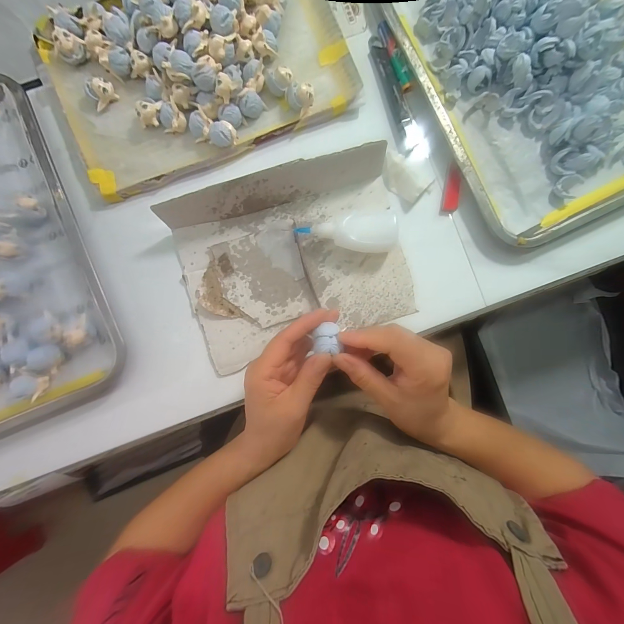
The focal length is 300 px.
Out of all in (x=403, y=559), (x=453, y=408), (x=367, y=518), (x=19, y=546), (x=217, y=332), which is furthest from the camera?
(x=19, y=546)

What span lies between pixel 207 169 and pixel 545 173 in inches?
14.68

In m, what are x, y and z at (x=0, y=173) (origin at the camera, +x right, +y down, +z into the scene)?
(-0.340, -0.152, 0.323)

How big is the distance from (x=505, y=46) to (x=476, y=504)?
1.390 feet

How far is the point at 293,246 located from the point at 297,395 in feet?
0.525

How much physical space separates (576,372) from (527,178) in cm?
57.0

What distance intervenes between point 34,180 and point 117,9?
0.660ft

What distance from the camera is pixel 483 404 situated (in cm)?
55.8

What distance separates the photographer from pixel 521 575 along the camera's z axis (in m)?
0.175

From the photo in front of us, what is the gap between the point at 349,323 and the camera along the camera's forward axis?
32.4cm

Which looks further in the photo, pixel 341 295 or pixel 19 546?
pixel 19 546

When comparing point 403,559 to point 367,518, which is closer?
point 403,559

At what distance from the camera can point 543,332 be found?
65.4 cm

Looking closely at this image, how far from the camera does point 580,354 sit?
658mm

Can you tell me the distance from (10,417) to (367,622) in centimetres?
36.6

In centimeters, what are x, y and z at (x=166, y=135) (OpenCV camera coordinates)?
(-16.0, -19.5, 32.7)

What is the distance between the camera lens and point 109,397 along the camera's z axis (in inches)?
12.68

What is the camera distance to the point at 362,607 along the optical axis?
0.181m

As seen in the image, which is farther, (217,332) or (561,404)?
(561,404)

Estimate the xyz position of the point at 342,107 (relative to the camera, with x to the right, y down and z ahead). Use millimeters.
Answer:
(33, -221, 321)

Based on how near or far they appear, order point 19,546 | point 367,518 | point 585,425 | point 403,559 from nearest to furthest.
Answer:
point 403,559
point 367,518
point 585,425
point 19,546

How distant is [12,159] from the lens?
0.328 m

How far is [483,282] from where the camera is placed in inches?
13.00
